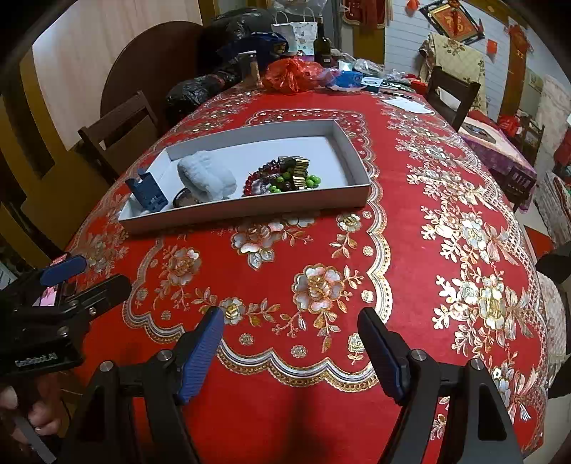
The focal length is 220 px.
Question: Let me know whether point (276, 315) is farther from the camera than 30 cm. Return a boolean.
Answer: false

